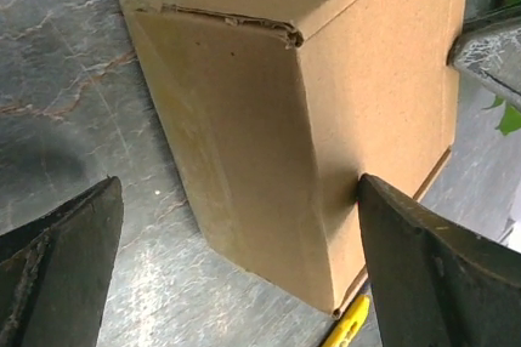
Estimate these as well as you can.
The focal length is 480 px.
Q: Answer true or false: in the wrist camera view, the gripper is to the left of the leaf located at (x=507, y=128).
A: true
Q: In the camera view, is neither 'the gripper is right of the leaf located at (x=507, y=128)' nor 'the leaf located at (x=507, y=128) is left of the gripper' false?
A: no
